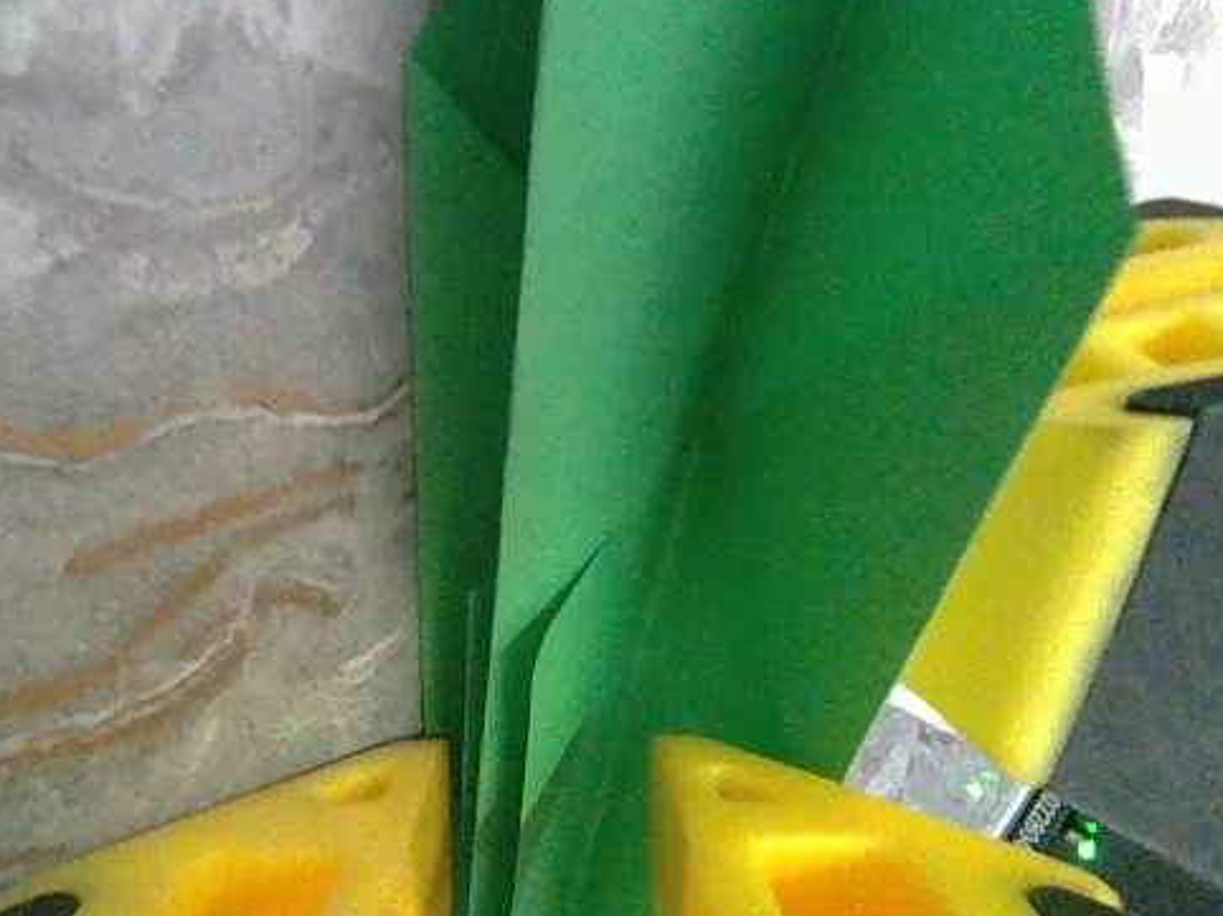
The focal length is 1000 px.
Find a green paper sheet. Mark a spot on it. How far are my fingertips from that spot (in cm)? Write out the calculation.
Where the fingertips would meet: at (546, 792), depth ~ 9.3 cm
Green paper sheet: at (770, 219), depth ~ 8.7 cm
Forward = object depth - fingertip depth = 8.7 - 9.3 = -0.6 cm
Right of the fingertips ~ 1.9 cm
Down from the fingertips ~ -5.2 cm
Straight-line distance = sqrt(forward**2 + right**2 + down**2) = sqrt((-0.6)**2 + 1.9**2 + (-5.2)**2) = 5.6 cm
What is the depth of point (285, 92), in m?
0.064
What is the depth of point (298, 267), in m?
0.069
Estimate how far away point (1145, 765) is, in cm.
8.4
